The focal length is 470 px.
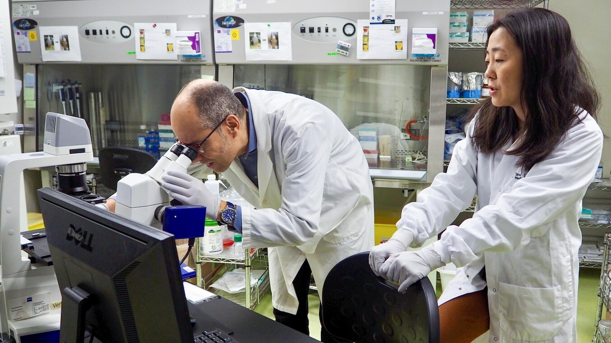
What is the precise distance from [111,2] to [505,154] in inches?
104

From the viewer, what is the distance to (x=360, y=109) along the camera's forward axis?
3.15m

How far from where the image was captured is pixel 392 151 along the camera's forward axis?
10.0ft

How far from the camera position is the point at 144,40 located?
2.93m

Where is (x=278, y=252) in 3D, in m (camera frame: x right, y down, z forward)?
(-0.10, 0.30, 1.74)

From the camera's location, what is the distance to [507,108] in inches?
54.9

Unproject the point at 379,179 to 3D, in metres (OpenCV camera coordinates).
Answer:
(0.43, 0.05, 2.73)

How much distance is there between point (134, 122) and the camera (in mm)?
3447

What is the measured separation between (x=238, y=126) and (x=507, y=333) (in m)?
0.99

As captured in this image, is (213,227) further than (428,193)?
Yes

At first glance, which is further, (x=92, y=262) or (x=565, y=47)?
(x=565, y=47)

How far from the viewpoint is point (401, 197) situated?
3.44m

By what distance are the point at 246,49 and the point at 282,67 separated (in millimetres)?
399

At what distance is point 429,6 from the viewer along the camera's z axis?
2572 millimetres

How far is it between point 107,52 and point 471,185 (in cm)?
251

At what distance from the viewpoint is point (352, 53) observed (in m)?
2.72

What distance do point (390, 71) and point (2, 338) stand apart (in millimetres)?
2532

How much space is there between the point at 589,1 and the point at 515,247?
2.68m

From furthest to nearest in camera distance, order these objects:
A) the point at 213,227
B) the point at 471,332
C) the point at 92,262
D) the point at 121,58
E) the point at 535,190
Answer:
the point at 121,58, the point at 213,227, the point at 471,332, the point at 535,190, the point at 92,262

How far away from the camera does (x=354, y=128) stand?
3.13 metres

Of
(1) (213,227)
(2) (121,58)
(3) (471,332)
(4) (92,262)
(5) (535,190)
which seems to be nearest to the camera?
(4) (92,262)

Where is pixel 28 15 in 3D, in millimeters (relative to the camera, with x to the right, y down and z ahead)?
(-1831, -1036, 3096)

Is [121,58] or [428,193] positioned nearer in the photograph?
[428,193]
